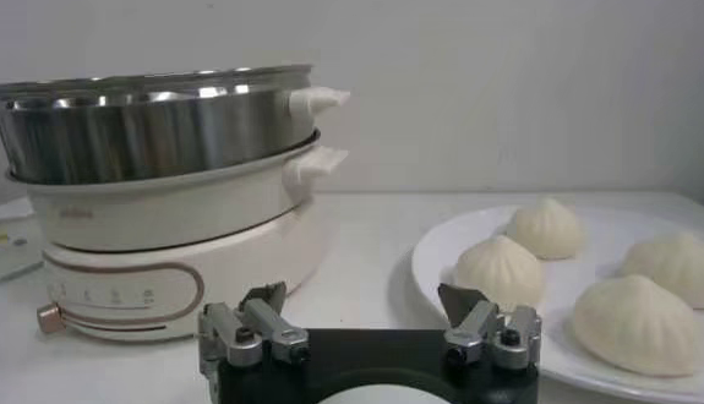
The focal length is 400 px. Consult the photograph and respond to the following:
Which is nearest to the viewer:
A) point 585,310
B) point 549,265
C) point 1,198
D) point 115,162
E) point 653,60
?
point 115,162

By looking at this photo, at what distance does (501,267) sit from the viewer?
13.71 inches

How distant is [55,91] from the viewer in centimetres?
25.9

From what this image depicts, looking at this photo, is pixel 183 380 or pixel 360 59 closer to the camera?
pixel 183 380

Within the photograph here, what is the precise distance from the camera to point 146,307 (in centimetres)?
31.5

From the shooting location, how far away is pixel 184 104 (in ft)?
0.913

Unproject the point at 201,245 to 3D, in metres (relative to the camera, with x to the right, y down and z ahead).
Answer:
(-0.121, 0.035, 0.319)

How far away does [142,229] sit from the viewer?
300 millimetres

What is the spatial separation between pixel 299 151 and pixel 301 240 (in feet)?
0.293

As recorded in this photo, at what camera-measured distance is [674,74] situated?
57.2cm

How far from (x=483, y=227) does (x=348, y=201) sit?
0.258 m

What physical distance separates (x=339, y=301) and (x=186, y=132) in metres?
0.223

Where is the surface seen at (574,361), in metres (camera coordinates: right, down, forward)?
(0.164, 0.118, 0.299)

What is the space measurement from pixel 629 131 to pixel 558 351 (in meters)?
0.452

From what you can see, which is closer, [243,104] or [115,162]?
[115,162]

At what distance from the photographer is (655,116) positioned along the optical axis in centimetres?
59.2

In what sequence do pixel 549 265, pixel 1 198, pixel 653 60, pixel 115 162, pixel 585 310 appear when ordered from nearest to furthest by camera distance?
1. pixel 115 162
2. pixel 585 310
3. pixel 549 265
4. pixel 653 60
5. pixel 1 198

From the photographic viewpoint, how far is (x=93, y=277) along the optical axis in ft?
1.010

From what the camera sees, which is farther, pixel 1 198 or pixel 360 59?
pixel 1 198

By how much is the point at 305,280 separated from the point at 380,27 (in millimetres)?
401

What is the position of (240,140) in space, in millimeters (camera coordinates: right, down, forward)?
(-88, -48, 312)

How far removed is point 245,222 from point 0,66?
2.553ft

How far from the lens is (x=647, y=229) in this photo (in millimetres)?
485
